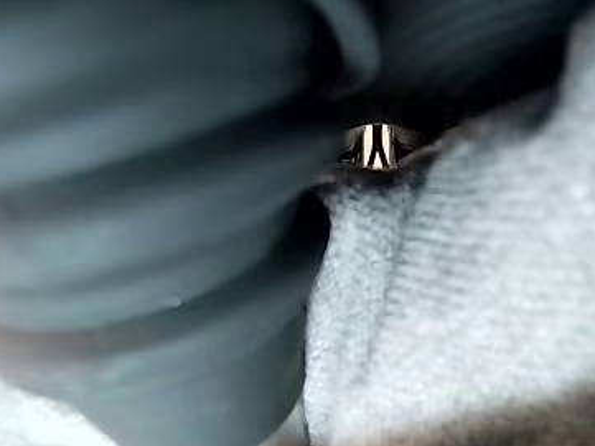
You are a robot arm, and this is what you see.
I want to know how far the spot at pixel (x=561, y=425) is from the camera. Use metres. Around 0.057 metres.
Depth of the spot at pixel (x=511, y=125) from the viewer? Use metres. Around 0.067 metres.
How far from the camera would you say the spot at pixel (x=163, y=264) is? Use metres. Around 0.056 metres.
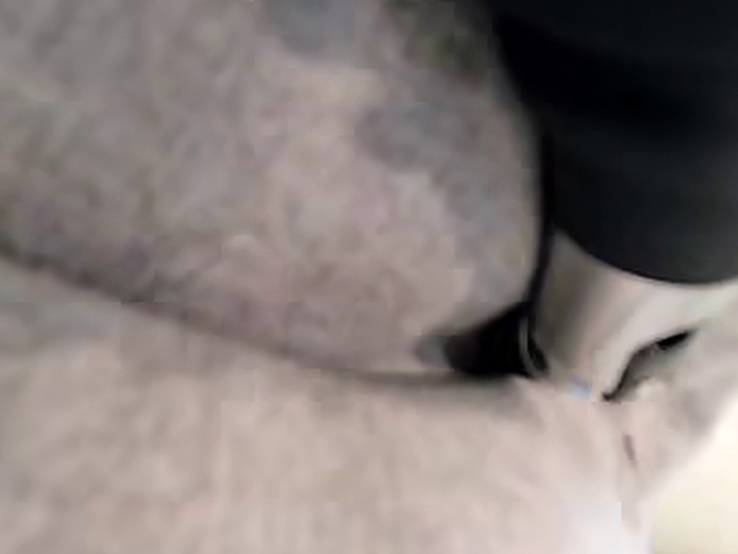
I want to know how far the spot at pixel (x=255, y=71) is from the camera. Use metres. Around 0.066 metres.
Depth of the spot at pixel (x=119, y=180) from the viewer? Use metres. Around 0.069 metres.
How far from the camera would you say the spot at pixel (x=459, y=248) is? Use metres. Around 0.076 metres.
